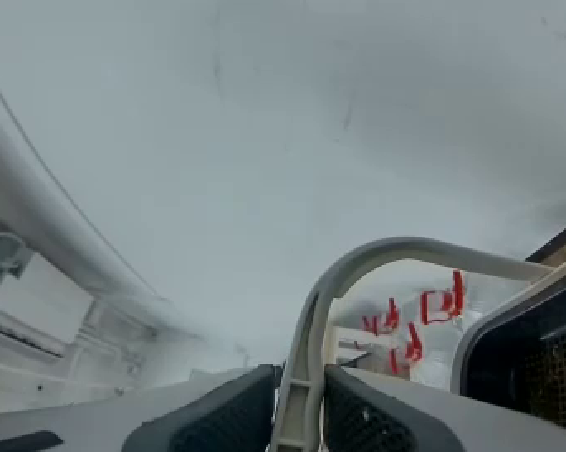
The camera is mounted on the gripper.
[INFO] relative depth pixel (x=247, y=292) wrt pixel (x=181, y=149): 0.66 meters.
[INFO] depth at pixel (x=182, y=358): 2.86 meters.
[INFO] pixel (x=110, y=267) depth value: 1.52 meters.
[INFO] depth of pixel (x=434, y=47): 0.35 meters.
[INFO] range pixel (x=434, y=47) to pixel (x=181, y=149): 0.63 meters.
